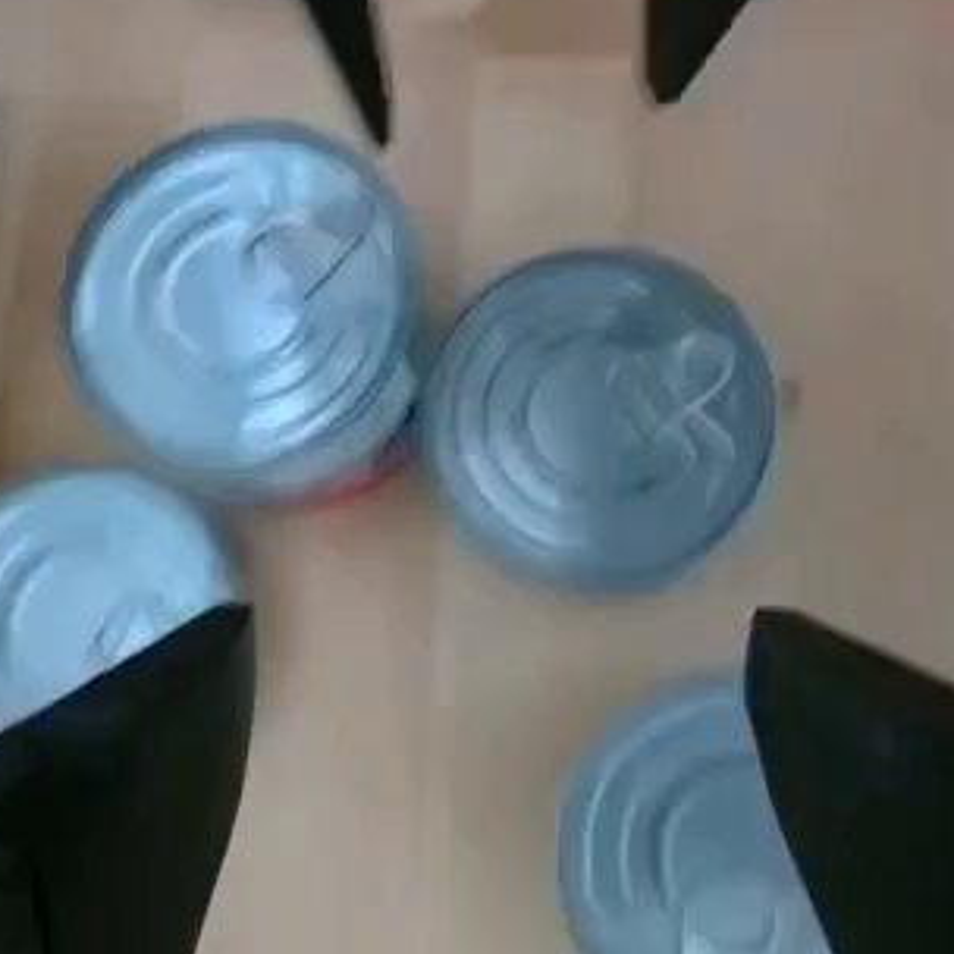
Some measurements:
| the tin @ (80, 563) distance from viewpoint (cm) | 26.3 |
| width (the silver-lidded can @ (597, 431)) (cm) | 8.5 |
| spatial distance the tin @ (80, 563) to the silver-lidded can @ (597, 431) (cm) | 13.6 |
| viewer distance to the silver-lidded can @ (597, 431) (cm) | 24.8 |
